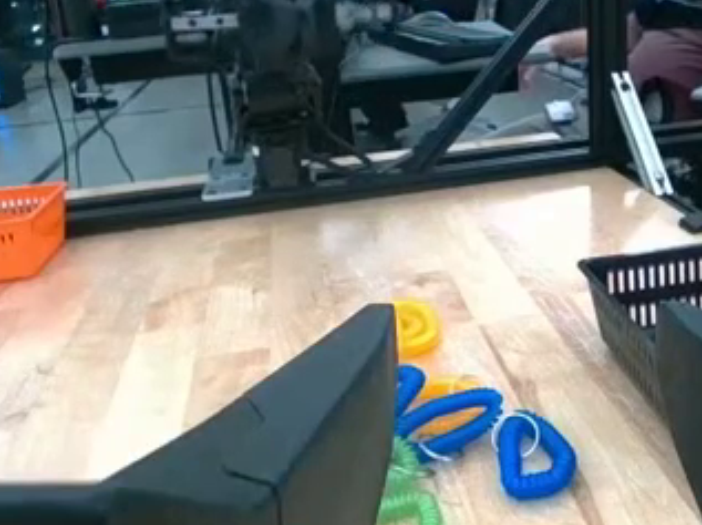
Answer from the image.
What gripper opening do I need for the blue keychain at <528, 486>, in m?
Around 0.035 metres, I'd say.

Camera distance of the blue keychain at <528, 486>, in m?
Approximately 0.330 metres.

